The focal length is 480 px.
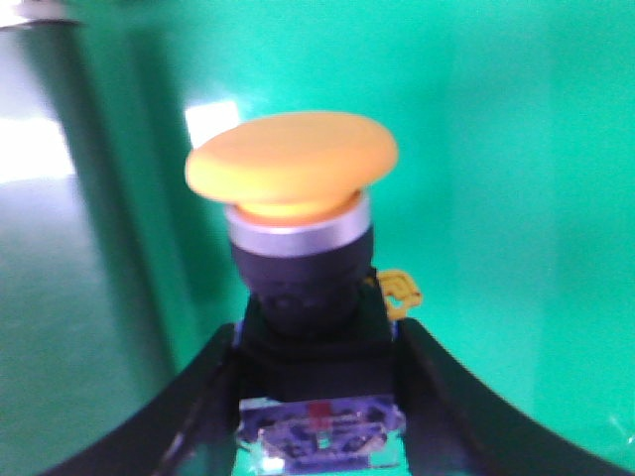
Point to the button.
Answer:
(293,164)

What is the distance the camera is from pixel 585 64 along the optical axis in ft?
0.66

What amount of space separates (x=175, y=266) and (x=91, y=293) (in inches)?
2.02

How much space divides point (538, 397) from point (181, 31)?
0.782 feet

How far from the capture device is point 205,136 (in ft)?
0.66

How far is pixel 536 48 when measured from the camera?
0.658 ft

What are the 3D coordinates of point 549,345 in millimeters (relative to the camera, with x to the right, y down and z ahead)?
(112, 58, 240)

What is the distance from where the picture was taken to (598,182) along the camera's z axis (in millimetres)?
216

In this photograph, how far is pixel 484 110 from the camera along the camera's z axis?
208mm

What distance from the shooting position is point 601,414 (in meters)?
0.25

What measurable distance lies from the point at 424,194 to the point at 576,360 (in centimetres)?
11.8

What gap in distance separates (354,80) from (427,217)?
0.07 meters

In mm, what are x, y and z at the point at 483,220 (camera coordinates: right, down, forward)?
(73, -3, 220)

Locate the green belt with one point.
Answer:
(496,149)

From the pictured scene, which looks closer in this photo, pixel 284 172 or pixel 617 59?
pixel 284 172

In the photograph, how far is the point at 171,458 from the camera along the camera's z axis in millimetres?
65

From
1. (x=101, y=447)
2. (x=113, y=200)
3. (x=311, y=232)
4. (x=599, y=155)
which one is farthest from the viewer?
(x=599, y=155)

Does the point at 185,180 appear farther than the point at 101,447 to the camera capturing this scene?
Yes

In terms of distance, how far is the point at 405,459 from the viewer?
0.11m
